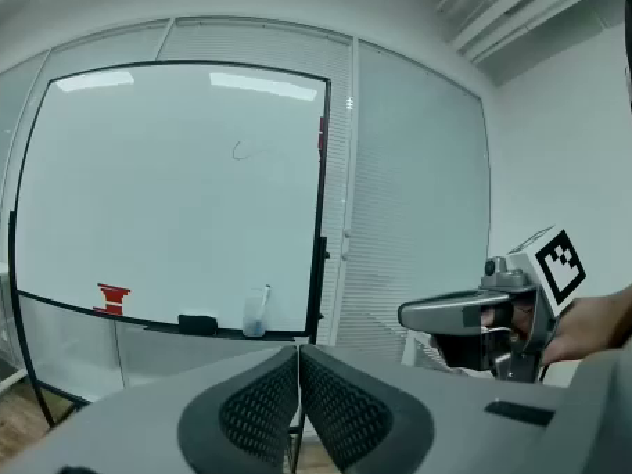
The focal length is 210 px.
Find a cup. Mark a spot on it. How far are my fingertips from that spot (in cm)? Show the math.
Where the fingertips would meet: at (307, 345), depth ≈ 11.0 cm
Cup: at (259, 309), depth ≈ 62.2 cm
Forward = object depth - fingertip depth = 62.2 - 11.0 = 51.2 cm
Right of the fingertips ≈ -11.0 cm
Down from the fingertips ≈ 13.3 cm
Distance = √(forward² + right² + down²) = √(51.2² + (-11.0)² + 13.3²) = 54.0 cm
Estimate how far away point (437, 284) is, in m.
1.059
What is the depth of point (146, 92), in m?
0.517
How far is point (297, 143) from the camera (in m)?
0.618
